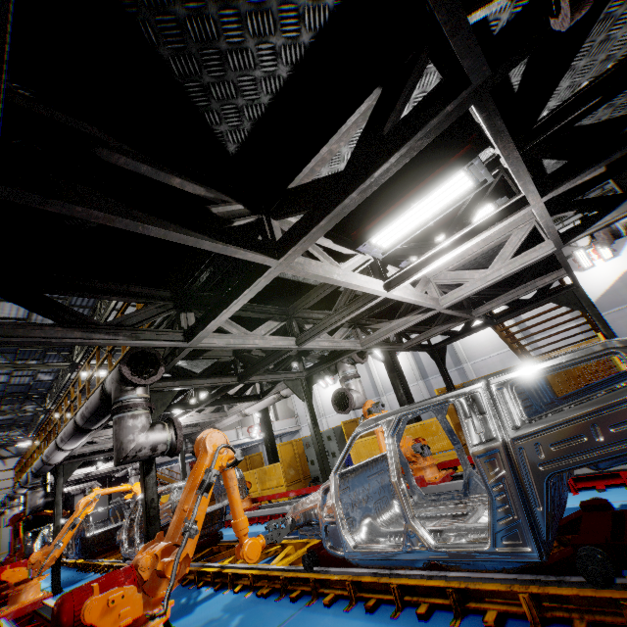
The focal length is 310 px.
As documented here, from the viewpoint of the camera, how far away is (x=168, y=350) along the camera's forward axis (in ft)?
15.6

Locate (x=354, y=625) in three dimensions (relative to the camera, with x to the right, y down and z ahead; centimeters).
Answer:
(42, 319, 321)

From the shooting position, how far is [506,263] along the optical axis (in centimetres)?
524

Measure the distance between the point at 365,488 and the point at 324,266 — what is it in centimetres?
337

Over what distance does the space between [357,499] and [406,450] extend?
8.21ft

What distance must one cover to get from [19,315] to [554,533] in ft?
53.5

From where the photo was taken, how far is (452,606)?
303cm

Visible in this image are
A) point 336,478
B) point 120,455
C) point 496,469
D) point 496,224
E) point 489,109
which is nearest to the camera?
point 489,109

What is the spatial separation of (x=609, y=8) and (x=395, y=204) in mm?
2162

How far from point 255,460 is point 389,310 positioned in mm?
13619

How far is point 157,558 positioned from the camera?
290cm

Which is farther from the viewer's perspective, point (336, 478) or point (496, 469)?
point (336, 478)

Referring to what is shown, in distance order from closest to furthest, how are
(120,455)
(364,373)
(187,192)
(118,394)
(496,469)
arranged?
(496,469) → (187,192) → (120,455) → (118,394) → (364,373)

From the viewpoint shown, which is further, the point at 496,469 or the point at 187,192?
the point at 187,192

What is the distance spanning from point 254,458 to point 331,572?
14572 mm

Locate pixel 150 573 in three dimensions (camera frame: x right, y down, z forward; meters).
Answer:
(-1.48, 2.36, 2.84)

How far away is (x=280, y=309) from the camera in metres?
5.82

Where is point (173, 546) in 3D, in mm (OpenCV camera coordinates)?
(-1402, 2337, 3148)

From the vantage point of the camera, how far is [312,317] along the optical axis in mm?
5535

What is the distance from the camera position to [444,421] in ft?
14.8

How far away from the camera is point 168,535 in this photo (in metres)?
3.12

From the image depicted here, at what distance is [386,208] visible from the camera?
3957 mm

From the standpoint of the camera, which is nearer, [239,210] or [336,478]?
[239,210]
